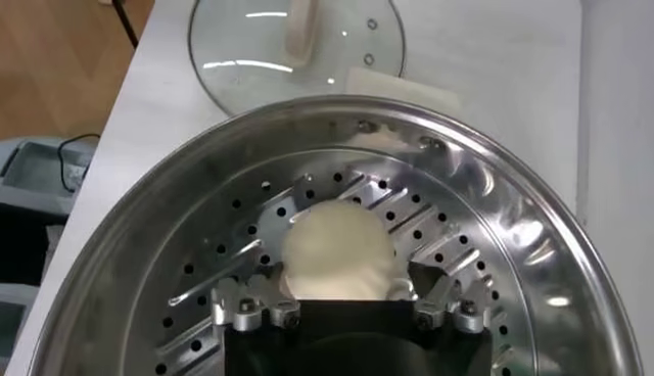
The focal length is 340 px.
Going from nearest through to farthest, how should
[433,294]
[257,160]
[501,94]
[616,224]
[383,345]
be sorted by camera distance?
[383,345] → [433,294] → [257,160] → [616,224] → [501,94]

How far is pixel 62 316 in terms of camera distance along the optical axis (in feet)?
0.509

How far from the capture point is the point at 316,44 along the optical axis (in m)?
0.444

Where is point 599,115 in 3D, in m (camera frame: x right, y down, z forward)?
(0.363, -0.099, 0.448)

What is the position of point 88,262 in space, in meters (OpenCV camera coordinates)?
(-0.118, 0.035, 0.161)

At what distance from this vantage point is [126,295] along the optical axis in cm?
19.9

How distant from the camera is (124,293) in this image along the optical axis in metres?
0.197

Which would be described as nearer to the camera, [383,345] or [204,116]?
[383,345]

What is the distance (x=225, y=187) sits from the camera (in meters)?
0.238

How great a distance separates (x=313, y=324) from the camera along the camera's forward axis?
0.149m

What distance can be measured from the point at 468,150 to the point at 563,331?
122 millimetres

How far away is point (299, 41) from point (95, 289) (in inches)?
13.23

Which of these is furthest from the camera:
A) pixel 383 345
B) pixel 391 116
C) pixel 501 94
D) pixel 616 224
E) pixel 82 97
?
pixel 82 97

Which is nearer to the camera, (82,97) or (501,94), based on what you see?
(501,94)

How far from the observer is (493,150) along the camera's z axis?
19.6cm

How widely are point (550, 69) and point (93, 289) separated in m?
0.582

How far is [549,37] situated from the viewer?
492mm

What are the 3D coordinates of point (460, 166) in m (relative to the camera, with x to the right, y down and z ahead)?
(0.086, -0.016, 0.222)

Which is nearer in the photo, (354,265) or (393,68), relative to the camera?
(354,265)

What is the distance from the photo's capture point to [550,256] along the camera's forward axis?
0.654 ft

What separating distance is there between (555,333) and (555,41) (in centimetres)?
46.6

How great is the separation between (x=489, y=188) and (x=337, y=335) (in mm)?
140

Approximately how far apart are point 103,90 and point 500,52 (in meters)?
1.274
